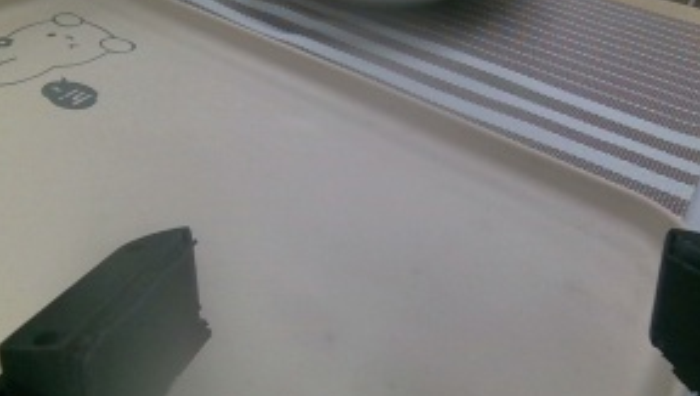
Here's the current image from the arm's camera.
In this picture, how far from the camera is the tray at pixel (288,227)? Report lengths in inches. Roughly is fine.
7 inches
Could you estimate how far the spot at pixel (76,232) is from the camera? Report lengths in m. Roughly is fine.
0.18 metres
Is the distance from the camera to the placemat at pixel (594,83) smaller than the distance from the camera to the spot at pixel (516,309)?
no
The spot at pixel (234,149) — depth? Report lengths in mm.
218 millimetres
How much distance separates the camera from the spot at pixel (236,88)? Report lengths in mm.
254 millimetres
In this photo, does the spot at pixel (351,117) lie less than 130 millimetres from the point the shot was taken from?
no
